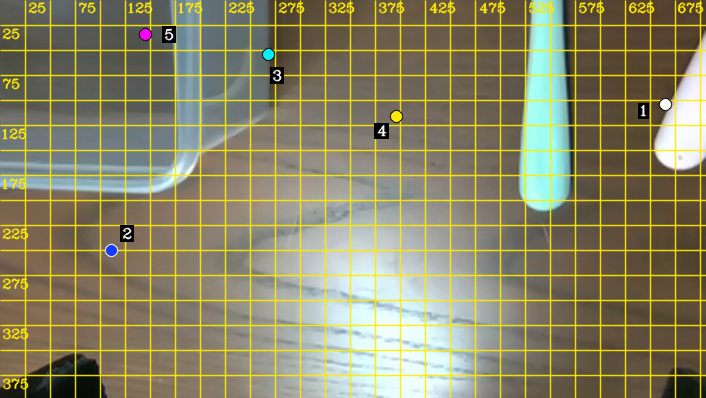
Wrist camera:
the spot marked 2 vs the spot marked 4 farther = spot marked 2
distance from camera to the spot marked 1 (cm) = 24
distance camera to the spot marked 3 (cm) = 28
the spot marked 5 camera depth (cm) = 29
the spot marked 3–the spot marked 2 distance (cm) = 15
